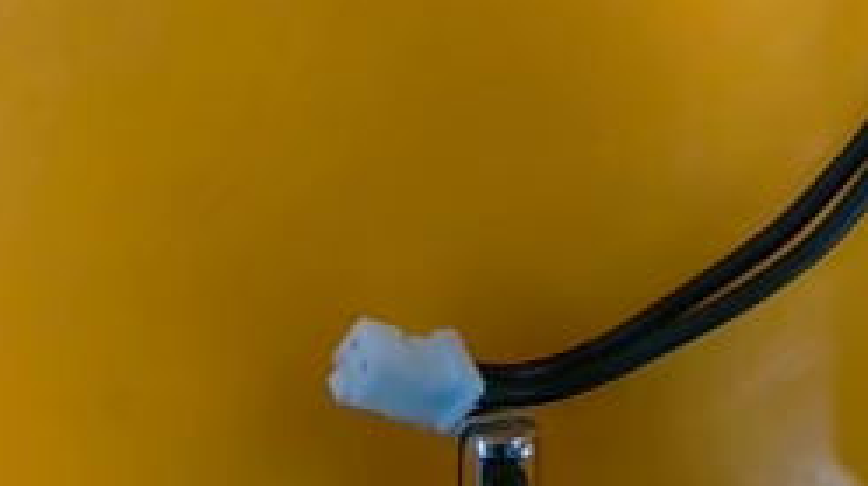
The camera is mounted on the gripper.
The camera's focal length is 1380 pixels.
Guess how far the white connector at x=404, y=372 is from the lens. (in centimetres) 9.6 cm
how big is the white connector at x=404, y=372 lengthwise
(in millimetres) 11 mm
